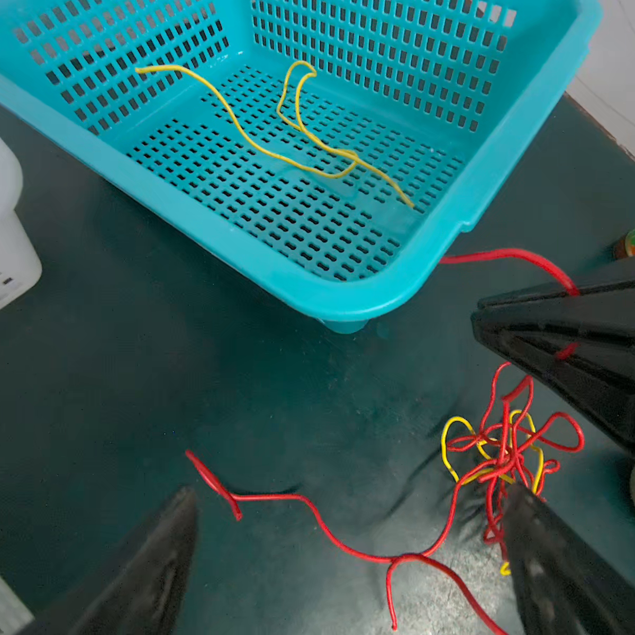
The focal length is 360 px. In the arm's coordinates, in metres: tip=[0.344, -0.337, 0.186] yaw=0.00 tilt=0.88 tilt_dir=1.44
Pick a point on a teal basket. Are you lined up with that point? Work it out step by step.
Teal basket: pixel (437, 87)
Going straight down, the gripper lands at: (306, 483)
Gap right in the picture ≈ 0.099 m
Gap up in the picture ≈ 0.298 m
Picture right, in the arm's axes = (cos(yaw), sin(yaw)) = (cos(0.00), sin(0.00)) = (1.000, 0.000)
Picture up, in the arm's axes = (-sin(yaw), cos(yaw)) = (0.000, 1.000)
Move = gap right × picture right + gap up × picture up = 0.099 × (1.000, 0.000) + 0.298 × (0.000, 1.000) = (0.099, 0.298) m
New position = tip + move = (0.344, -0.337) + (0.099, 0.298) = (0.443, -0.039) m
Length of the move = √(0.099² + 0.298²) = 0.314 m
Lined up (within 0.02 m)? 0.314 ≥ 0.02, so no
